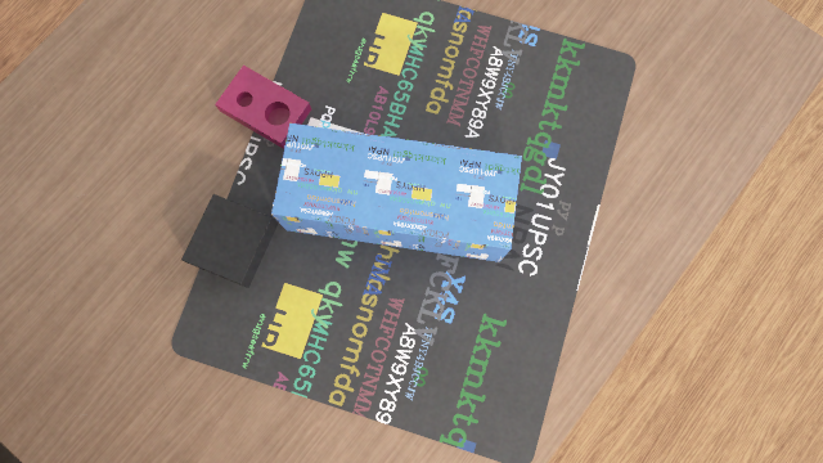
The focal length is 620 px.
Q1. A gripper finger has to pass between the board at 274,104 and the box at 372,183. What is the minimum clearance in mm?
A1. around 17 millimeters

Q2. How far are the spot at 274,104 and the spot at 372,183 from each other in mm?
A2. around 174 millimeters

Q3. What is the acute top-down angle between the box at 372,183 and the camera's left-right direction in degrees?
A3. around 9°

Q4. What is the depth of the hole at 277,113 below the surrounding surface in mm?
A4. around 18 millimeters

